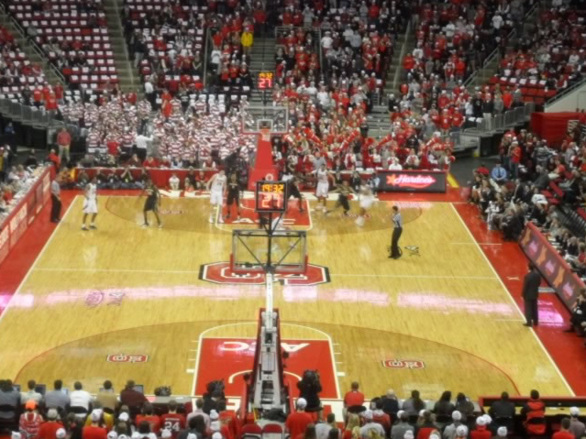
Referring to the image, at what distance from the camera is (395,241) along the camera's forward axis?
102 feet

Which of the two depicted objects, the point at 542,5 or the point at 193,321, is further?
the point at 542,5

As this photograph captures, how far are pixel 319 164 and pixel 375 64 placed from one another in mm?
9880

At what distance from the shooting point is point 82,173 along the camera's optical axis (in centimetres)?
3808

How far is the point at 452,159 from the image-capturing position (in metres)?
41.3

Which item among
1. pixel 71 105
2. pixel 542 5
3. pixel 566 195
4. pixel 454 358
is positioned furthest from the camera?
pixel 542 5

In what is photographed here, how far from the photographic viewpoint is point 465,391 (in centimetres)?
2255

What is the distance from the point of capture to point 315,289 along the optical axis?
2877cm

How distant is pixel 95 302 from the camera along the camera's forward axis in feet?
89.3

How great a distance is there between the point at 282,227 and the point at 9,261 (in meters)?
7.67

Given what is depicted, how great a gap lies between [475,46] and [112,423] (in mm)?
33379

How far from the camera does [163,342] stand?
24769 millimetres

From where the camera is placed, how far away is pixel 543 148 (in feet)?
126

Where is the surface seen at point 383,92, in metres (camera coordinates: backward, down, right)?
(-46.58, -4.70, 3.34)

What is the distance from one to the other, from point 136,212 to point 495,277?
35.8 feet

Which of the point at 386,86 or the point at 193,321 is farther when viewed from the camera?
the point at 386,86

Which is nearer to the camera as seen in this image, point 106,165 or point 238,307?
point 238,307

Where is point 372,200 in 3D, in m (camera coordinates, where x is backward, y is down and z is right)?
(-35.68, -0.54, 2.26)

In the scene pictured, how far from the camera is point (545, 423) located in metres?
19.7

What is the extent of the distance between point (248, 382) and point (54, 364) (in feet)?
14.5

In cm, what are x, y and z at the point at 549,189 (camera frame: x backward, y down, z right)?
(-3584, -85, 724)

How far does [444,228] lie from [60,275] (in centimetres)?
1115

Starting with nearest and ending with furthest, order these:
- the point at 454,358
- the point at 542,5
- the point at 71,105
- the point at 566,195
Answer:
the point at 454,358 < the point at 566,195 < the point at 71,105 < the point at 542,5
